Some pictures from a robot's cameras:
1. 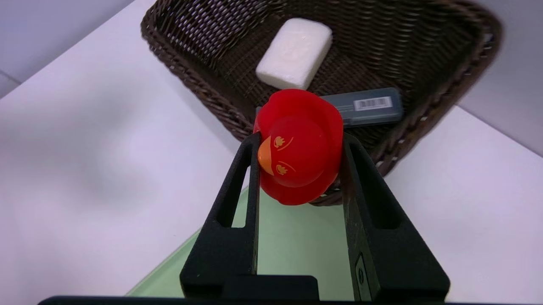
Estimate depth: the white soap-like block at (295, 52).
~30.2 cm.
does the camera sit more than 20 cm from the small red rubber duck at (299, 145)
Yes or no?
No.
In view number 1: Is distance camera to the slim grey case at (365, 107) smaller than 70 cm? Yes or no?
Yes.
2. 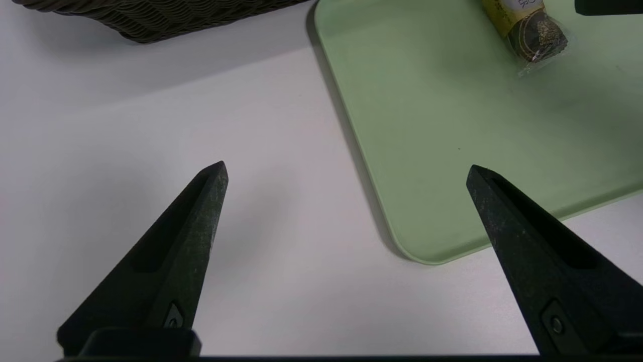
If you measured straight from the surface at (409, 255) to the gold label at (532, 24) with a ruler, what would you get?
~22.7 cm.
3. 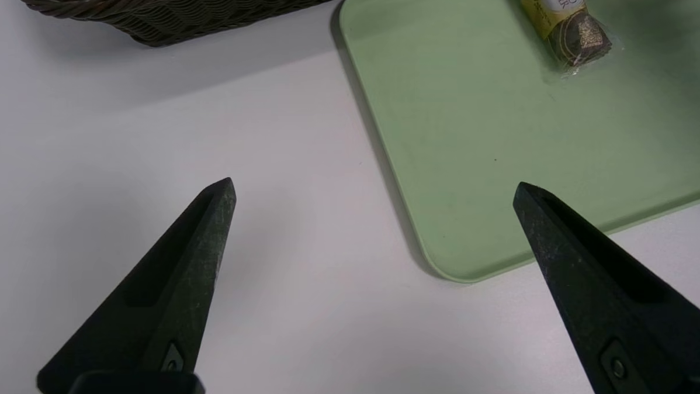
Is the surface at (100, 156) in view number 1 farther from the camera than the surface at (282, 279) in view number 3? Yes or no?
Yes.
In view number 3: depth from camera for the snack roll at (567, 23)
~31.1 cm.
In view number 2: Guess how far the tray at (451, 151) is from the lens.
~28.9 cm.
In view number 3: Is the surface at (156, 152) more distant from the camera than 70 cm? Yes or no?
No.
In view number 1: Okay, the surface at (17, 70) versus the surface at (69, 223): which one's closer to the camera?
The surface at (69, 223).
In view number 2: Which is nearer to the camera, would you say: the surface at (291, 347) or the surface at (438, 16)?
The surface at (291, 347).
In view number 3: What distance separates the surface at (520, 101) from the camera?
~32.9 cm.
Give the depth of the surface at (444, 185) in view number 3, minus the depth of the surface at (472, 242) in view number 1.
7.2 cm.
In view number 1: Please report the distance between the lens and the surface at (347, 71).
~31.5 cm.
